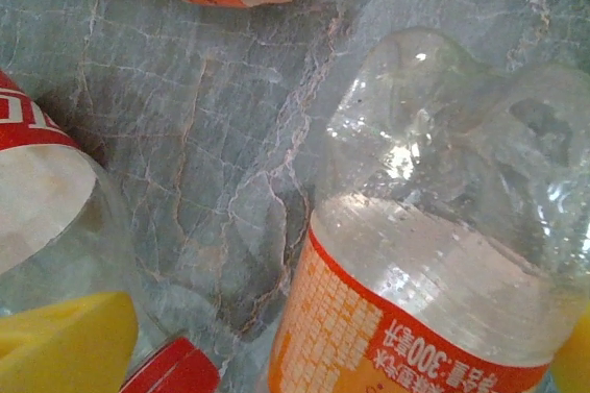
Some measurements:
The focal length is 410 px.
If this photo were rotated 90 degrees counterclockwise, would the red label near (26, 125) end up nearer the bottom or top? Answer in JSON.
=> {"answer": "bottom"}
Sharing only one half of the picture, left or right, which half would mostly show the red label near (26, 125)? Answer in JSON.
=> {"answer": "left"}
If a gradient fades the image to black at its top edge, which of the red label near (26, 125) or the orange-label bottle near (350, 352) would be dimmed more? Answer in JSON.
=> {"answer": "the red label"}
